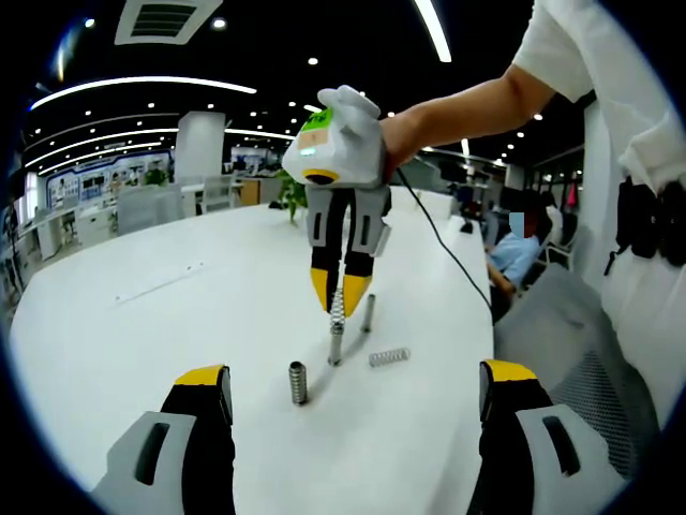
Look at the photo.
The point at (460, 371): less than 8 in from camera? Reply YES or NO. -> NO
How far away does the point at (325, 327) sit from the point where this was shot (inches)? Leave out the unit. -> 12.9
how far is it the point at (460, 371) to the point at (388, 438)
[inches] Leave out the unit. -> 5.5
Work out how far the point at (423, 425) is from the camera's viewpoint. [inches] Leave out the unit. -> 7.2
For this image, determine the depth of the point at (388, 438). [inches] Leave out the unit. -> 6.7
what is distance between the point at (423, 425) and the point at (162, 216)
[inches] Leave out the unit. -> 58.4
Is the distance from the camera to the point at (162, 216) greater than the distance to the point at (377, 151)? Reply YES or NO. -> YES
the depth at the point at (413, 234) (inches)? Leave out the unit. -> 35.8
